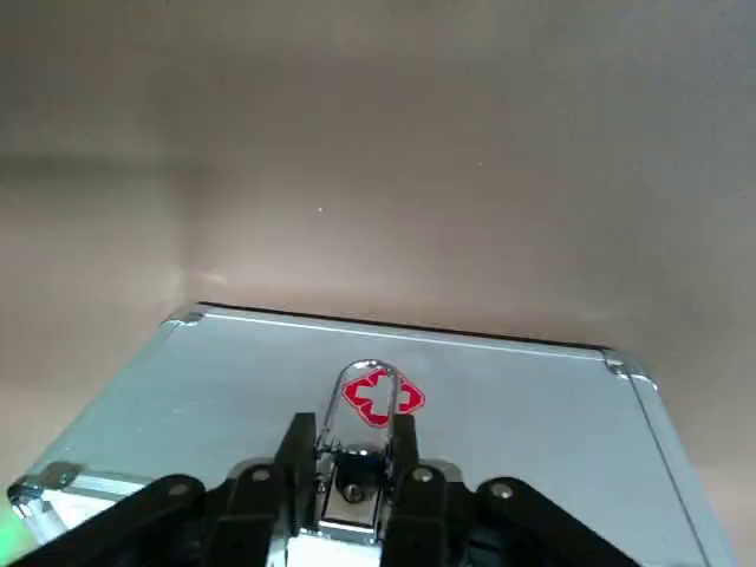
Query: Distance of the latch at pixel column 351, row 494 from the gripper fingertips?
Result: 2.0 cm
